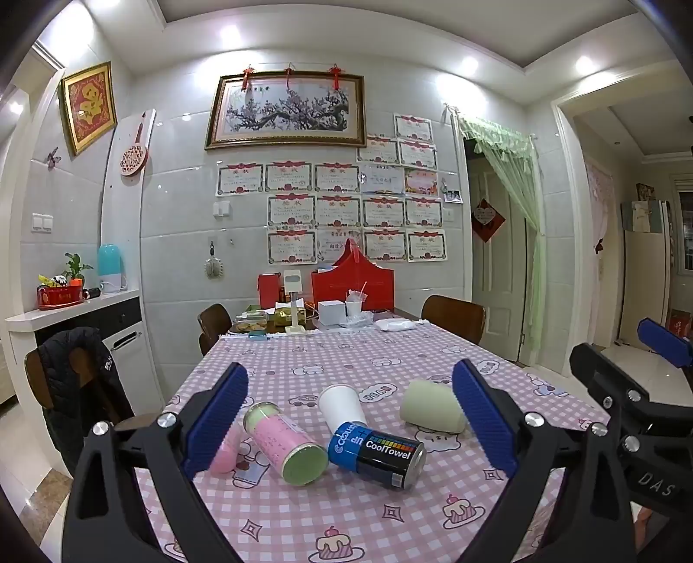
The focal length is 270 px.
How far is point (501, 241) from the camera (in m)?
2.171
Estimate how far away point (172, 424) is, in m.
0.064
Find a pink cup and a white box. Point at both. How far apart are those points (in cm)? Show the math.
Pink cup: at (225, 452), depth ≈ 27.5 cm
White box: at (331, 312), depth ≈ 111.0 cm
Difference in the image plane ≈ 14.6 cm
Depth difference = 111.0 - 27.5 = 83.5 cm
Straight-line distance = √(difference in the image plane² + depth difference²) = √(14.6² + 83.5²) = 84.8 cm
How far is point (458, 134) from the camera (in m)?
1.569
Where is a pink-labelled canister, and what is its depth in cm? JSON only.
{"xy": [284, 441], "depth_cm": 28.0}
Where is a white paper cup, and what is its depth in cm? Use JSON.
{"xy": [342, 409], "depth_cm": 37.5}
